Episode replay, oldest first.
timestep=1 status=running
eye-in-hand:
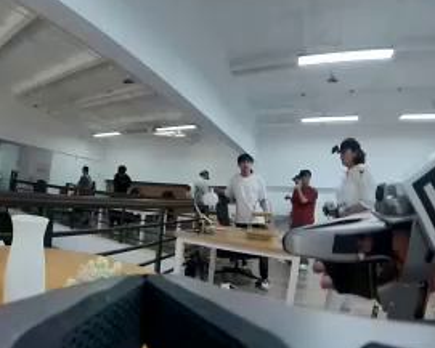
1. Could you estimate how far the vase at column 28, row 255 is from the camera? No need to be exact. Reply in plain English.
I'd estimate 0.3 metres.
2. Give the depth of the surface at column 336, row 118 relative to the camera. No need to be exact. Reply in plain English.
It's roughly 5.3 metres from the lens.
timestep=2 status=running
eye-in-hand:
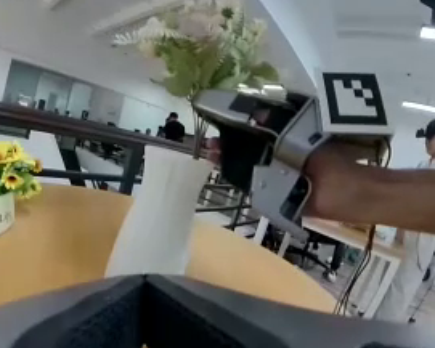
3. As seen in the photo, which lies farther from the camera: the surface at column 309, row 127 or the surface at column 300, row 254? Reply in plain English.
It's the surface at column 300, row 254.
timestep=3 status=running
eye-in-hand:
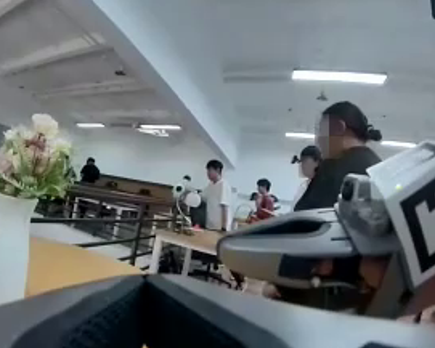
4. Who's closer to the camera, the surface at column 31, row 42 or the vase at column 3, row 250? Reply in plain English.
I'd say the vase at column 3, row 250.
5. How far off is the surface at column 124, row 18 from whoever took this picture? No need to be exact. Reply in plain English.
1.4 metres from the camera.
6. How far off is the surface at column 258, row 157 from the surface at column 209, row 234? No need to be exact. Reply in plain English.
roughly 4.3 metres
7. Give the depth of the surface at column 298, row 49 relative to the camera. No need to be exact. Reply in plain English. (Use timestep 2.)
I'd estimate 2.2 metres.
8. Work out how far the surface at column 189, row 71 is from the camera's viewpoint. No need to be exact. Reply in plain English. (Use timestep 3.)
Its depth is about 2.7 metres.
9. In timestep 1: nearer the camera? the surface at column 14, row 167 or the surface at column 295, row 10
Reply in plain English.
Should be the surface at column 295, row 10.
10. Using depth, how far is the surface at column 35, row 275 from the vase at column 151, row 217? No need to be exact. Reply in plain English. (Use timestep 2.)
I get 0.2 metres.
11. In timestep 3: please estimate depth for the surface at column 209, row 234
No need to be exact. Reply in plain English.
Close to 2.1 metres.
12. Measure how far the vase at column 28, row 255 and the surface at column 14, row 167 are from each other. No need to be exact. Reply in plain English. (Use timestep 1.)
About 6.6 metres, straight-line.
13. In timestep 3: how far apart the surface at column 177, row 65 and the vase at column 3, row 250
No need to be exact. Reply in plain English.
About 2.4 metres, straight-line.
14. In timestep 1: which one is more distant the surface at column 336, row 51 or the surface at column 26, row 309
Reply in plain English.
The surface at column 336, row 51 is farther.
